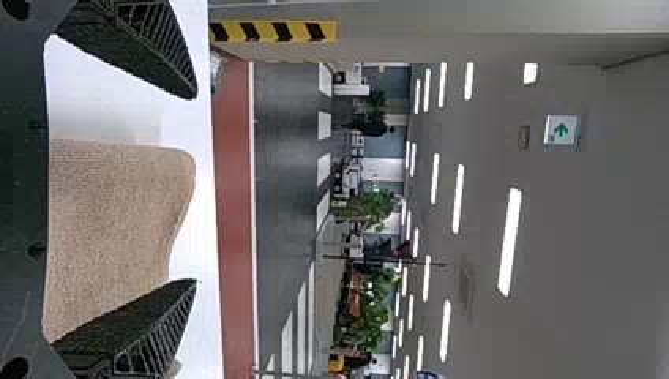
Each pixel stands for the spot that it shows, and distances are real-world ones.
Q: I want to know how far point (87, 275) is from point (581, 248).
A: 10.5 ft or so.
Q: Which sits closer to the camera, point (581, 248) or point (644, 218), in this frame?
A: It looks like point (644, 218) is nearer.
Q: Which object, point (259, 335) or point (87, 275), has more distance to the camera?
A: Looks like point (259, 335).
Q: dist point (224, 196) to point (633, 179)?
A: Close to 9.2 ft.
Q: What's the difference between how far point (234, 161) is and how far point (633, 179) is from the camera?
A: Depth difference is 2.0 ft.
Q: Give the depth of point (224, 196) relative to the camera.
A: Point (224, 196) sits about 8.7 ft away.
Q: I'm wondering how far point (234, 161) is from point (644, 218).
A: Somewhere around 9.2 ft.
